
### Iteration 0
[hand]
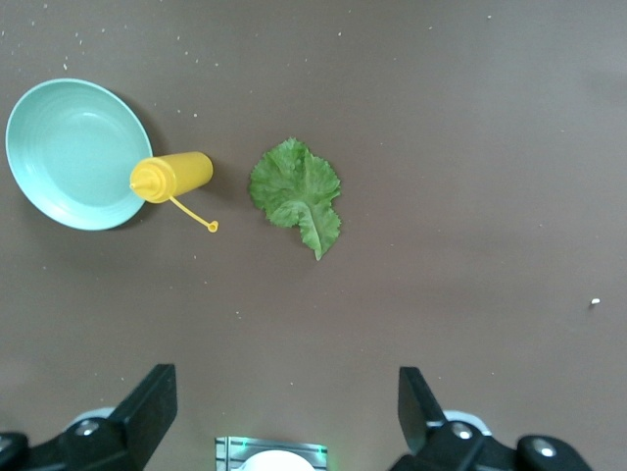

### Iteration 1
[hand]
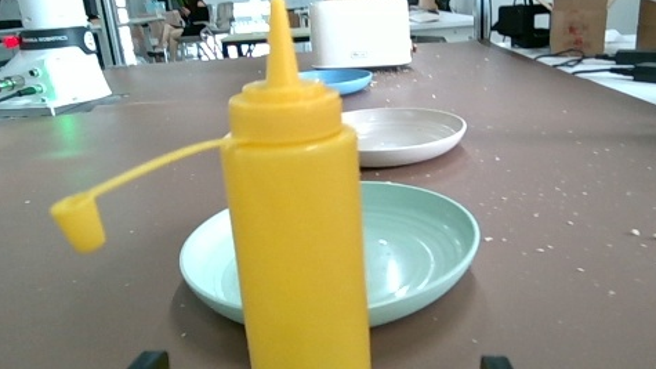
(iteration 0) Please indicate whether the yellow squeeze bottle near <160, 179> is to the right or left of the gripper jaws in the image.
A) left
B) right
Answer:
A) left
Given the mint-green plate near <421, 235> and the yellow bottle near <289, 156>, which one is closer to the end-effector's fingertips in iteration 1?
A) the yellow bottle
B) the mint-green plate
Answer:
A) the yellow bottle
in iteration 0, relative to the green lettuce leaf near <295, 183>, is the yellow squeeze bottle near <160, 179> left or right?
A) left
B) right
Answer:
A) left
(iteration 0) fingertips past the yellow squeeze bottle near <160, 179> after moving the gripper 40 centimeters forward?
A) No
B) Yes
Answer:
B) Yes
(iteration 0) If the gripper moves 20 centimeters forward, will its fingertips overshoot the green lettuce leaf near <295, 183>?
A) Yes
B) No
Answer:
B) No
